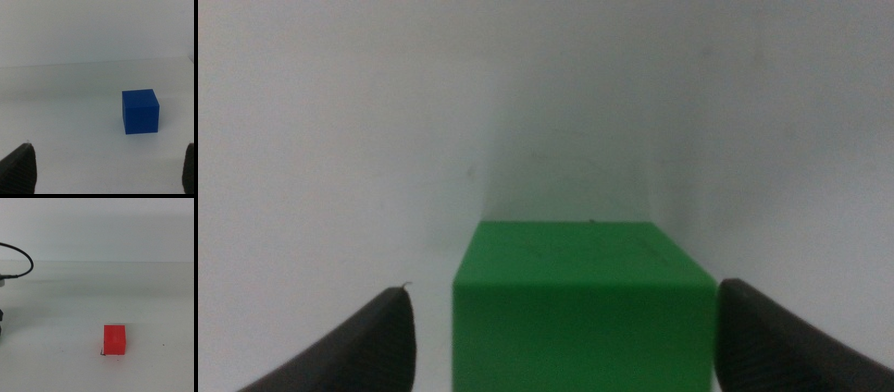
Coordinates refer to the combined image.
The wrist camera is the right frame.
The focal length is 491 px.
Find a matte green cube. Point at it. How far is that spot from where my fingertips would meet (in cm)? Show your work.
Where the fingertips would meet: pixel (566, 317), depth ~ 11.9 cm
Matte green cube: pixel (581, 305), depth ~ 9.6 cm
Ahead = object depth - fingertip depth = 9.6 - 11.9 = -2.3 cm
Right of the fingertips ~ 0.2 cm
Down from the fingertips ~ -0.8 cm
Distance = sqrt(ahead**2 + right**2 + down**2) = sqrt((-2.3)**2 + 0.2**2 + (-0.8)**2) = 2.4 cm
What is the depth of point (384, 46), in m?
0.135
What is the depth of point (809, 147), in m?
0.144
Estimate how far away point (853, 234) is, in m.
0.149
